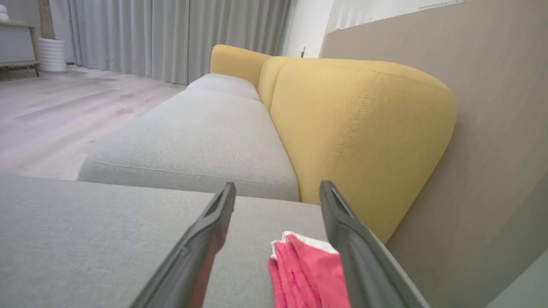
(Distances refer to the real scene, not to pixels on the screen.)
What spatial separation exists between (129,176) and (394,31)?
3.387 ft

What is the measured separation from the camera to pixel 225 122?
80.2 cm

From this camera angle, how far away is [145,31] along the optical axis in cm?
288.7

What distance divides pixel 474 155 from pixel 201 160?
0.653m

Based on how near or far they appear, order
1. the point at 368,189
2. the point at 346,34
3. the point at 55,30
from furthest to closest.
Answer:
the point at 55,30 → the point at 346,34 → the point at 368,189

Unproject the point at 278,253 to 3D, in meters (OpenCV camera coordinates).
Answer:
(0.006, 0.104, 0.264)

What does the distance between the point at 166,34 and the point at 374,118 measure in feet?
11.654

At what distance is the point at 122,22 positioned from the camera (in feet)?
9.217

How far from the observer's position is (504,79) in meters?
0.427

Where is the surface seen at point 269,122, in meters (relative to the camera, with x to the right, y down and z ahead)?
(-0.026, -0.241, 1.039)

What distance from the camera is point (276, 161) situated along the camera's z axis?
0.644 m

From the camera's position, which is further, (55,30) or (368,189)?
(55,30)

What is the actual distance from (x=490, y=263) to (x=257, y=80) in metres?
2.555

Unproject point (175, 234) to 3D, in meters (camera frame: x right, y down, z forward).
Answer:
(-0.133, 0.085, 0.283)

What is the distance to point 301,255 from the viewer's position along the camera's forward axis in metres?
0.250

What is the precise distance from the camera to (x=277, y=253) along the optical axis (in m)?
0.264

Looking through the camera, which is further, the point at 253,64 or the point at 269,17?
the point at 269,17

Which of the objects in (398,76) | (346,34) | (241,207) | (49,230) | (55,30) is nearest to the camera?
(49,230)

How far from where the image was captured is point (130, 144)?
53.2 cm

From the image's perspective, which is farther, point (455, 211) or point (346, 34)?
point (346, 34)

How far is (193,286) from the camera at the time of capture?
61 mm

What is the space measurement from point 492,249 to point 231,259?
544 mm

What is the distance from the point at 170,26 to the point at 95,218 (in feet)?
11.807
